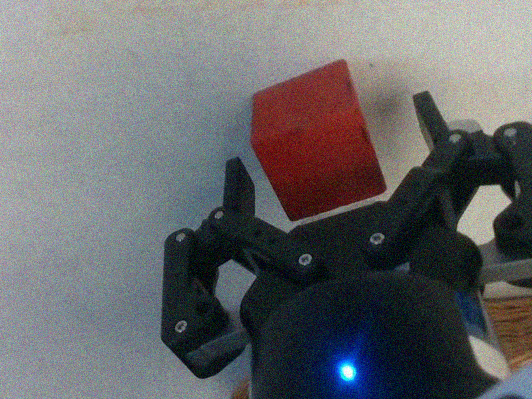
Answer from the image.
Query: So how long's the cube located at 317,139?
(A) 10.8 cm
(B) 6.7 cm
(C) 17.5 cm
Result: B
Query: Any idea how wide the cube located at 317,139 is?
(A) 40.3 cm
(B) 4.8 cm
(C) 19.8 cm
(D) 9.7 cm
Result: B
